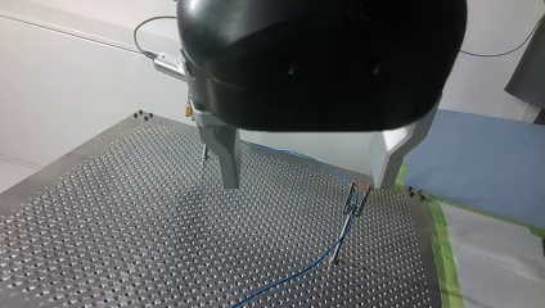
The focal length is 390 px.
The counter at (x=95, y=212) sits 27.3 in from the camera.
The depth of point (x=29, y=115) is 68.3 in.
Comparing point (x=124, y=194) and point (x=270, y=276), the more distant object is point (x=124, y=194).
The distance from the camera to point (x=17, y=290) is 20.5 in.
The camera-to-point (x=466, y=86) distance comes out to 59.7 in.
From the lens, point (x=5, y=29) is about 62.1 in away.
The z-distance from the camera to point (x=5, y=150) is 72.6 in.
